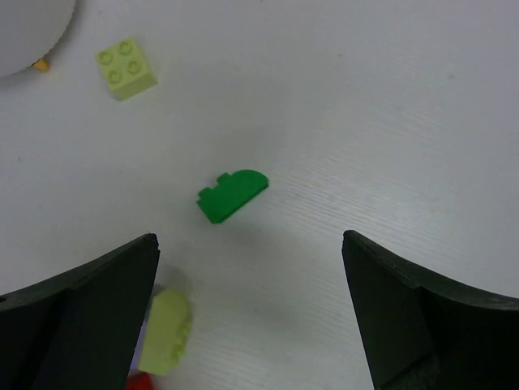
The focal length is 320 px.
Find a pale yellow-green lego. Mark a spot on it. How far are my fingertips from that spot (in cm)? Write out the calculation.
Where the fingertips would meet: at (249, 238), depth: about 14.9 cm
Pale yellow-green lego: at (126, 68), depth: about 22.9 cm
Ahead = object depth - fingertip depth = 22.9 - 14.9 = 8.0 cm
Right of the fingertips: about -9.2 cm
Down from the fingertips: about -11.2 cm
Straight-line distance = sqrt(ahead^2 + right^2 + down^2) = sqrt(8.0^2 + (-9.2)^2 + (-11.2)^2) = 16.6 cm
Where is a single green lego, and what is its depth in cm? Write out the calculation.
Position in the image: (232, 195)
Opposite edges: (203, 212), (256, 171)
Size in pixels = sqrt((256 - 203)^2 + (212 - 171)^2) = 67 px
True size: about 4.4 cm
Distance from the camera = focal length * true size / size in pixels = 320 * 4.4 / 67 = 21.0 cm
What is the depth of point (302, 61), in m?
0.247
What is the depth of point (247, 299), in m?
0.237
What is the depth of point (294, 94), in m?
0.246
